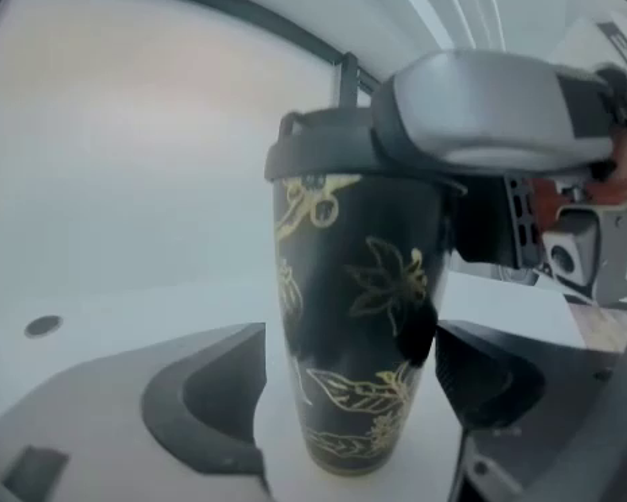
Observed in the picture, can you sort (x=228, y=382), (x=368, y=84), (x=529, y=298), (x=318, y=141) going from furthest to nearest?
(x=368, y=84)
(x=529, y=298)
(x=228, y=382)
(x=318, y=141)

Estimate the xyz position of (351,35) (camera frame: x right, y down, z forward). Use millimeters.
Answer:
(148, -1134, 714)

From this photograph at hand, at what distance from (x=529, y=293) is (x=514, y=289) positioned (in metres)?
0.042

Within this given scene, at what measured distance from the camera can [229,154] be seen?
71.5 cm

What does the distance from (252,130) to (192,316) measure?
73.4 centimetres

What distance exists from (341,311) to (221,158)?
0.810 metres

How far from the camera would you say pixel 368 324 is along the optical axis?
7.0 cm

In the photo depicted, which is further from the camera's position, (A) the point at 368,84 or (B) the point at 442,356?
(A) the point at 368,84

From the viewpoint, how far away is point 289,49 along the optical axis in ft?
2.386

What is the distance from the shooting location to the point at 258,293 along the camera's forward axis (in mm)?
426

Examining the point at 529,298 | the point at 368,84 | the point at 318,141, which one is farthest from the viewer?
the point at 368,84

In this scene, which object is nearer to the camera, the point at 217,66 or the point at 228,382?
the point at 228,382

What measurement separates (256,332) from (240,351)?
13mm

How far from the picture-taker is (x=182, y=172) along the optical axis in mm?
632

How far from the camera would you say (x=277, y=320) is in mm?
324

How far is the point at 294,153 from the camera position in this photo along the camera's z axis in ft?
0.216

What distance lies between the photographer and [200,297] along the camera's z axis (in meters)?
0.387

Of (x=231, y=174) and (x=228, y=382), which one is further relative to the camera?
(x=231, y=174)

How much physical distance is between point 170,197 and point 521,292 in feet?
3.454

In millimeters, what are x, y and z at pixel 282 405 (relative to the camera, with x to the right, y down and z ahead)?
(-32, 141, 169)

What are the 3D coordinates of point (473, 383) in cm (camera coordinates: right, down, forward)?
(6.4, 5.9, 6.3)

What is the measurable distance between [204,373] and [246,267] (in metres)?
0.805

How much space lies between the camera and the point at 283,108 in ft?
2.619
